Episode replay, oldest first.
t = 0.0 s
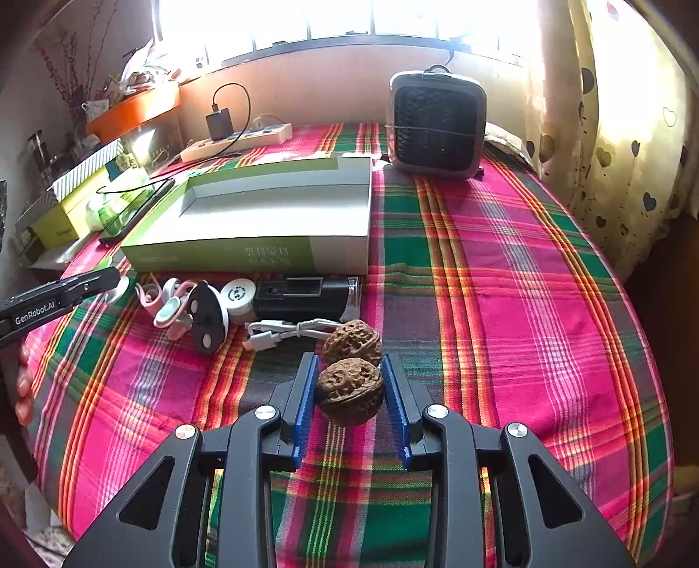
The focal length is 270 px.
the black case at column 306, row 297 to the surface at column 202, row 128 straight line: 69 cm
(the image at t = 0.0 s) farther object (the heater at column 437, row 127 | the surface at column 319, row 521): The heater at column 437, row 127
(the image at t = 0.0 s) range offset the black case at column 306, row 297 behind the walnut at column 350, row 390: 6 cm
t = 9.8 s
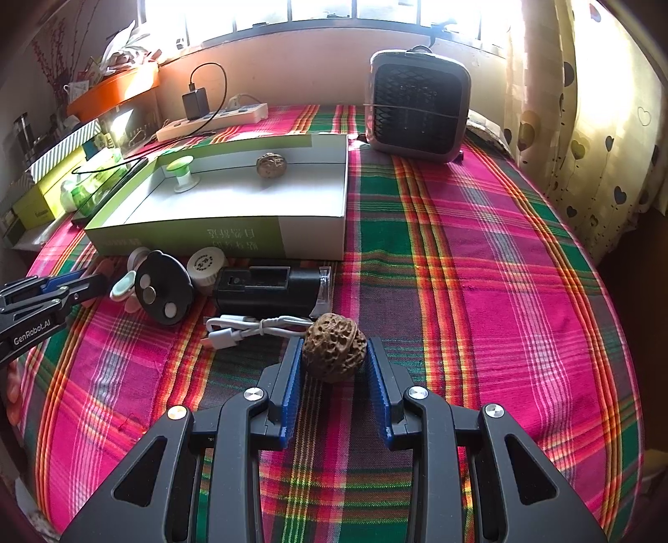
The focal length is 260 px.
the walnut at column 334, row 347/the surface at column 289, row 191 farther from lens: The surface at column 289, row 191
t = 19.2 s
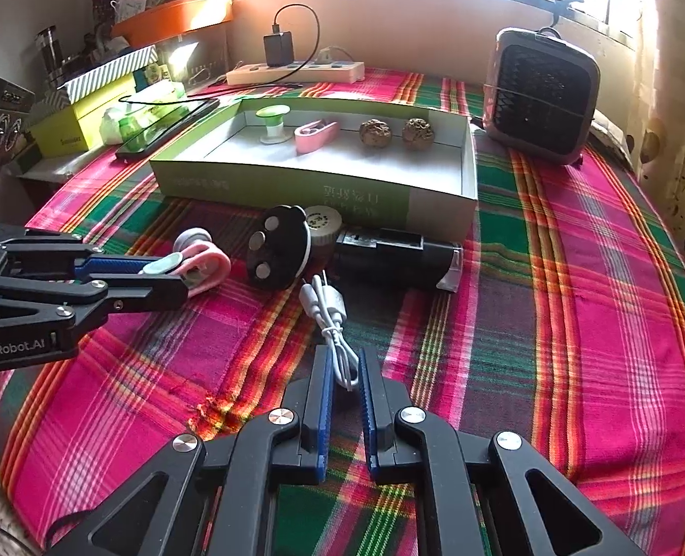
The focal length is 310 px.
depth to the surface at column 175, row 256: 14 cm
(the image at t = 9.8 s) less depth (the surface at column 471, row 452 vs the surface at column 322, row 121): The surface at column 471, row 452
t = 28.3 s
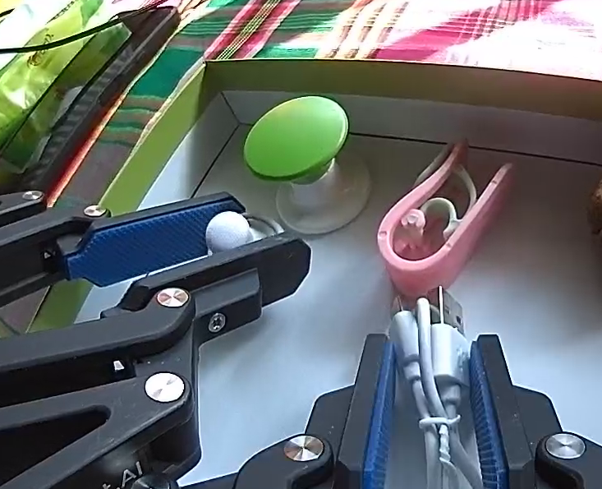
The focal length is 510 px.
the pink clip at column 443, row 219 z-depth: 13 cm
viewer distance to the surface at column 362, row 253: 15 cm
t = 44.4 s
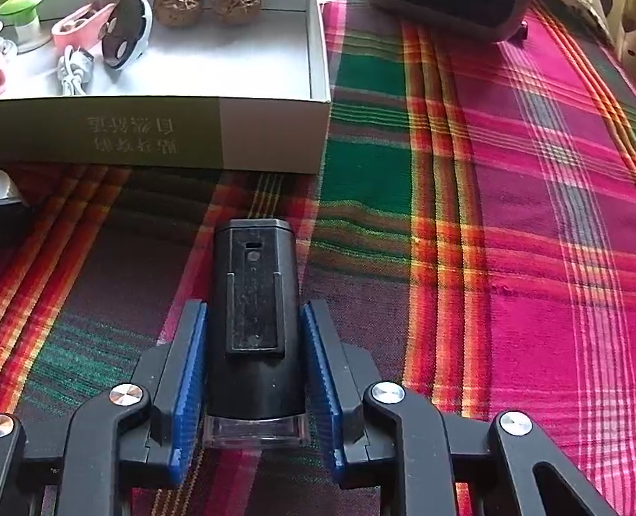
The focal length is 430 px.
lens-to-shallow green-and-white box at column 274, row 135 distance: 15 cm
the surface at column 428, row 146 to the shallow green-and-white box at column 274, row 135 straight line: 7 cm
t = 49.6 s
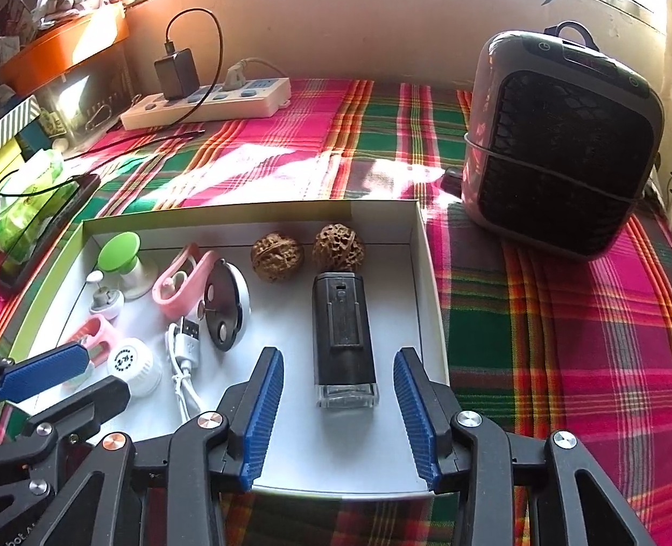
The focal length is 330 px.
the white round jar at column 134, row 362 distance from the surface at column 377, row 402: 12 cm
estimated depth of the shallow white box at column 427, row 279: 16 cm
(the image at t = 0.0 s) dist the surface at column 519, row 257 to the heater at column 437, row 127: 17 cm
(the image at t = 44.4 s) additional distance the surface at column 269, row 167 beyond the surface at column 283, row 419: 6 cm
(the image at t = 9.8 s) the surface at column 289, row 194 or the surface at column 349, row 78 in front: The surface at column 289, row 194
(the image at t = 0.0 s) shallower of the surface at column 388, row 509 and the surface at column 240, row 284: The surface at column 388, row 509
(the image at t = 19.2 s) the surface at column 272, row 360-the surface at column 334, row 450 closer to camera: The surface at column 334, row 450
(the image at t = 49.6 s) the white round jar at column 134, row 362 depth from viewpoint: 14 cm
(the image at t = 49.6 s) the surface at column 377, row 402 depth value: 14 cm
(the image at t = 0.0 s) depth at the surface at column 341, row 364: 11 cm
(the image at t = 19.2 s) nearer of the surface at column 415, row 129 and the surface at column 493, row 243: The surface at column 493, row 243
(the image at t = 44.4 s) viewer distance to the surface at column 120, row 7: 18 cm
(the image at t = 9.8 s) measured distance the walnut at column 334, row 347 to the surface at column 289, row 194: 16 cm
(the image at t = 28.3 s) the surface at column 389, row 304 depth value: 14 cm
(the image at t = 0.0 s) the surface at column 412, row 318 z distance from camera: 17 cm
